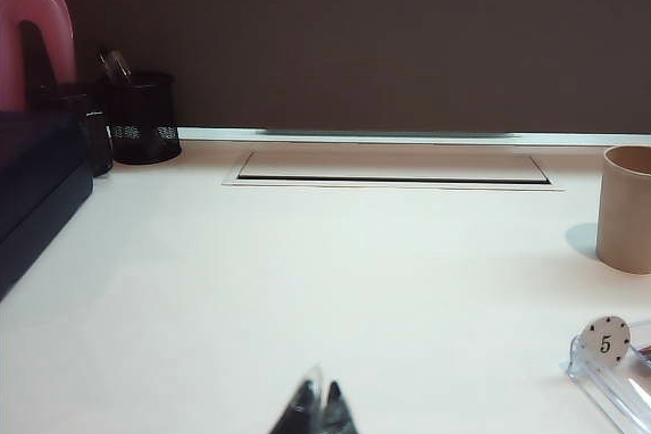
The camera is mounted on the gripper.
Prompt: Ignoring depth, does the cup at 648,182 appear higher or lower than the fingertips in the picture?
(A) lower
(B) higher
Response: (B) higher

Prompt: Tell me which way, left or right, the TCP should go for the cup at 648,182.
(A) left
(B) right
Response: (B) right

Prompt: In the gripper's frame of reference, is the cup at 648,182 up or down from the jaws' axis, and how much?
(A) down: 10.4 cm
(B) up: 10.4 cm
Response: (A) down: 10.4 cm

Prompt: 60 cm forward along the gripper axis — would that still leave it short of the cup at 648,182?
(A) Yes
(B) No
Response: (B) No

